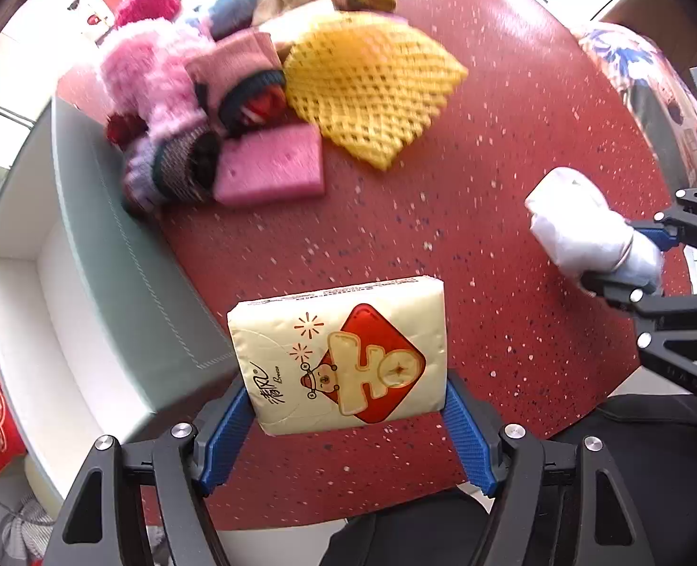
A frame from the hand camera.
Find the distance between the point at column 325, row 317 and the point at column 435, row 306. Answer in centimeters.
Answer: 3 cm
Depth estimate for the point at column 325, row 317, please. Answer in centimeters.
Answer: 9 cm
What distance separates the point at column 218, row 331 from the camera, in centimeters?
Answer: 14 cm
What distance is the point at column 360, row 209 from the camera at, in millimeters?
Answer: 143 mm
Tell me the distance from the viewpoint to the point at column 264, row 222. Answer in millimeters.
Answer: 147 mm
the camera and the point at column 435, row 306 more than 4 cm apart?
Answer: yes
